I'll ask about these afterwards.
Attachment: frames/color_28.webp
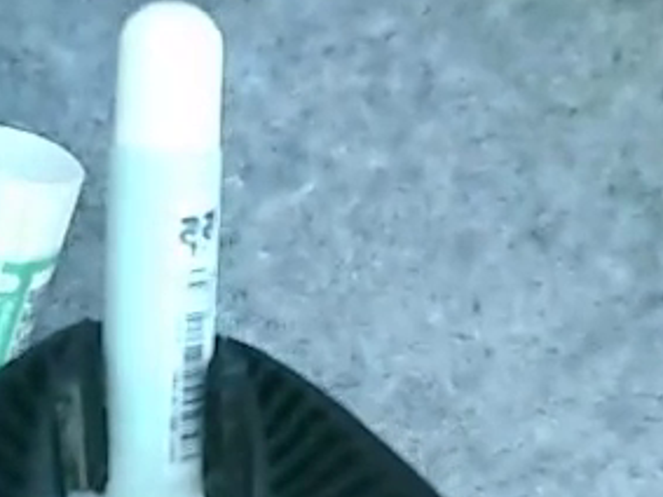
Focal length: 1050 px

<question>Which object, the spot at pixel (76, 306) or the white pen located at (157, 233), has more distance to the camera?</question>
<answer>The spot at pixel (76, 306).</answer>
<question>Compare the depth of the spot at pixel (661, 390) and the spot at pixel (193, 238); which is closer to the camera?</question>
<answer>The spot at pixel (193, 238).</answer>
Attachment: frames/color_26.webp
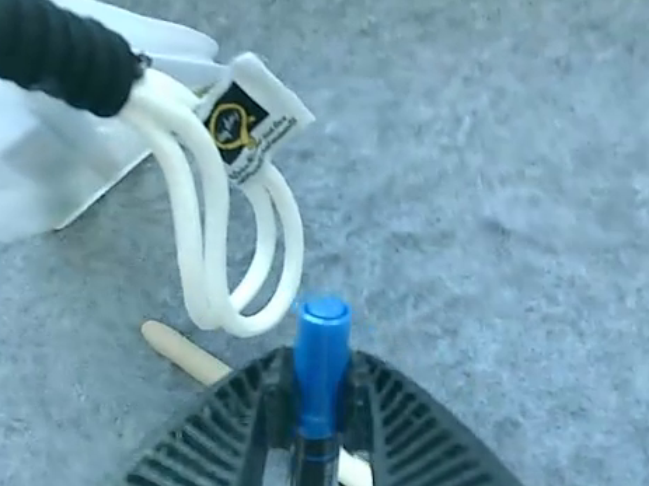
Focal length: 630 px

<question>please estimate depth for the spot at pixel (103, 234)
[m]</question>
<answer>0.299 m.</answer>
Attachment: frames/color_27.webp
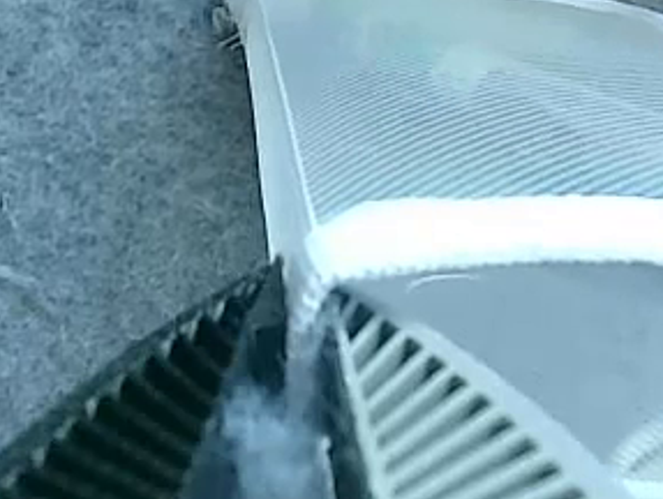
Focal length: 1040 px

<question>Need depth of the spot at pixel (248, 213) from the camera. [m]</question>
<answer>0.291 m.</answer>
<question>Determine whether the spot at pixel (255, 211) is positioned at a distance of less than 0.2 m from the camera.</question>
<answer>No.</answer>
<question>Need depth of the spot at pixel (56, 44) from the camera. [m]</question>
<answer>0.283 m.</answer>
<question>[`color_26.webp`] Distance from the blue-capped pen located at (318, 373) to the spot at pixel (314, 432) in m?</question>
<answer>0.011 m.</answer>
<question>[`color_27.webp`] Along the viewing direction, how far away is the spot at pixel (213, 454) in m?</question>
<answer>0.104 m.</answer>
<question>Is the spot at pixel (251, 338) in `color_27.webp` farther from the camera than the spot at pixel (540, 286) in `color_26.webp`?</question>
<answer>No.</answer>
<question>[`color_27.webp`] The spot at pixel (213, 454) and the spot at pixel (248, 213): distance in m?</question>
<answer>0.190 m.</answer>
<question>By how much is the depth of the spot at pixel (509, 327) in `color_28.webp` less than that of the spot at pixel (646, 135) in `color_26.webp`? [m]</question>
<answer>0.028 m.</answer>
